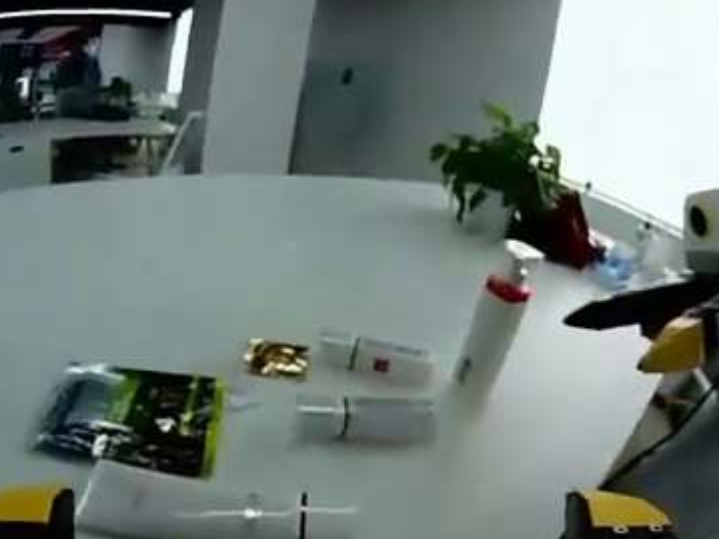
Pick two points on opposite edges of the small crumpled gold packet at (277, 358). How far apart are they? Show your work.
True size ≈ 6.5 cm
Endpoints: (245, 356), (306, 361)
Size in pixels = √((306 - 245)² + (361 - 356)²) = 61 px
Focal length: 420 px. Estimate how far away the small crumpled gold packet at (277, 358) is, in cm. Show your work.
Depth = focal length × true size / size in pixels = 420 × 6.5 / 61 = 44.8 cm
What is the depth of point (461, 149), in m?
1.04
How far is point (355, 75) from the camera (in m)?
3.25
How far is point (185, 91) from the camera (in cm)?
279.7
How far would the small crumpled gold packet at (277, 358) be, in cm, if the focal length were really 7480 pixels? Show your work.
Depth = focal length × true size / size in pixels = 7480 × 6.5 / 61 = 797.0 cm
